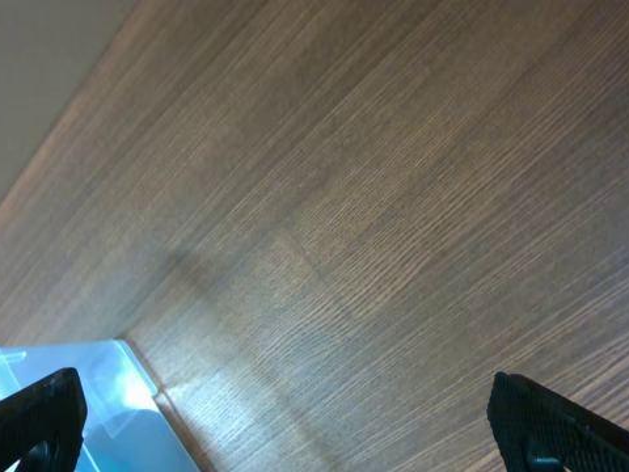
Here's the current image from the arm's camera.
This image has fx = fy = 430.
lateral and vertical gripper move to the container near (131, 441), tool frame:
13 centimeters to the left; 22 centimeters down
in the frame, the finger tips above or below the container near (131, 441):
above
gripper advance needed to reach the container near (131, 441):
17 centimeters
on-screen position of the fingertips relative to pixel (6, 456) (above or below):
above
